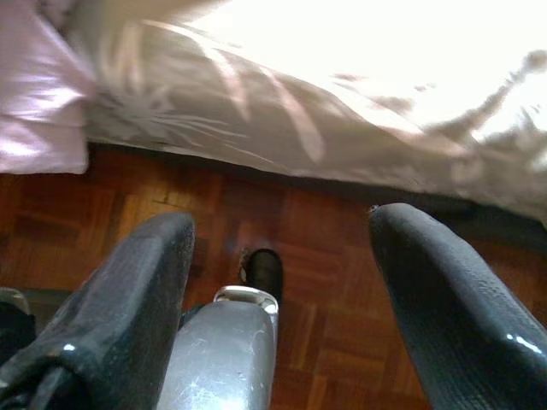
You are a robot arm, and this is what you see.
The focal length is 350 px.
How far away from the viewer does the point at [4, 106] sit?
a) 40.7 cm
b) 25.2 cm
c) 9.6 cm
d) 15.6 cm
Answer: b) 25.2 cm
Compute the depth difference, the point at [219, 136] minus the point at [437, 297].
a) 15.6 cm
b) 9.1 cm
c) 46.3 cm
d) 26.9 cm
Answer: d) 26.9 cm
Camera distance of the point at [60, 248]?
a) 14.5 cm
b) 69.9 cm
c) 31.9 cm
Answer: b) 69.9 cm
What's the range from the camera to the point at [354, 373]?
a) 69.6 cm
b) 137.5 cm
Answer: a) 69.6 cm
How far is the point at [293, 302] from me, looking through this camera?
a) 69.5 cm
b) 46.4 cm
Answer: a) 69.5 cm
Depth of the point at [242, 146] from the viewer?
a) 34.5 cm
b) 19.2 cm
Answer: a) 34.5 cm
